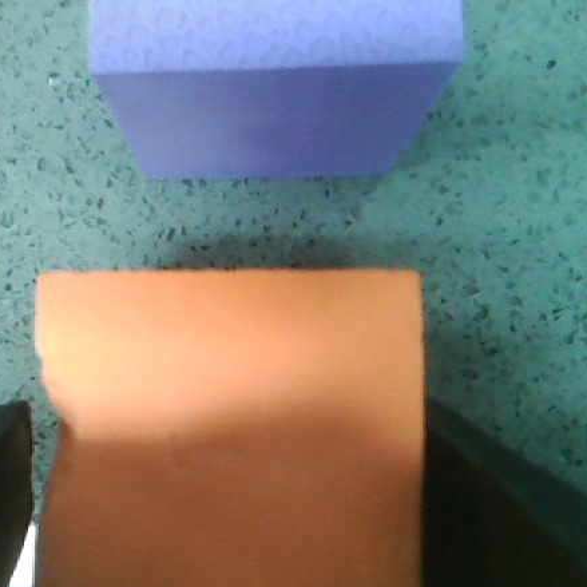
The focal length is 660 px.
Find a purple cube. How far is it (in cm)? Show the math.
Location: (219, 87)
Opposite edges: (100, 89), (443, 89)
Apparent size = 443 - 100 = 343 px
Actual size ~ 5.8 cm
Distance from the camera = focal length * actual size / apparent size = 660 * 5.8 / 343 = 11.2 cm
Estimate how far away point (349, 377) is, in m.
0.098
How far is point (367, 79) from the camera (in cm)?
10.7
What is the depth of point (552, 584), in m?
0.068
